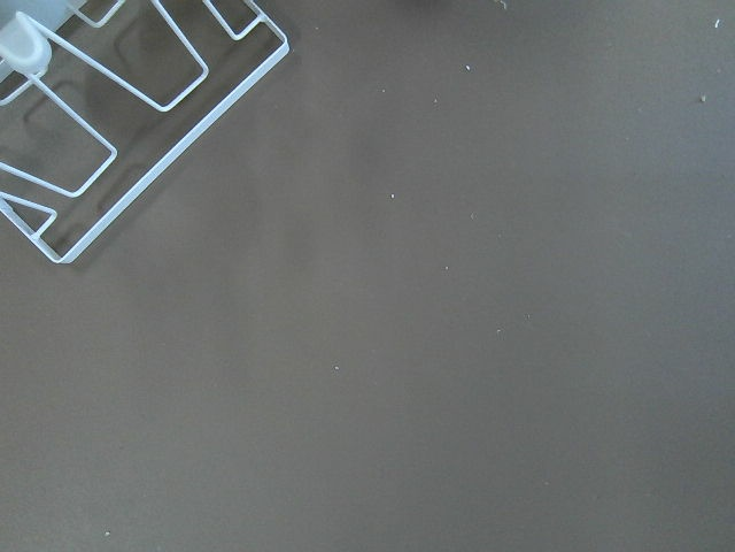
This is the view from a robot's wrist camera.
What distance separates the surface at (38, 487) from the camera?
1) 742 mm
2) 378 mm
2
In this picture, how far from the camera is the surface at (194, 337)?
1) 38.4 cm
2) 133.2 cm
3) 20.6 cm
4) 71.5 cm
1
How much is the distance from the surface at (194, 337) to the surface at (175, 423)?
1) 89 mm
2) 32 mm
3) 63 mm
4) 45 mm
3
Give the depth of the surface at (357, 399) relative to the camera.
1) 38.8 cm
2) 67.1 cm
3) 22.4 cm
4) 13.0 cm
1
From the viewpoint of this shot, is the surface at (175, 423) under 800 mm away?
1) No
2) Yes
2
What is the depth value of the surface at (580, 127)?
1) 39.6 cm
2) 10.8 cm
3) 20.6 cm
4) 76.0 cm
1
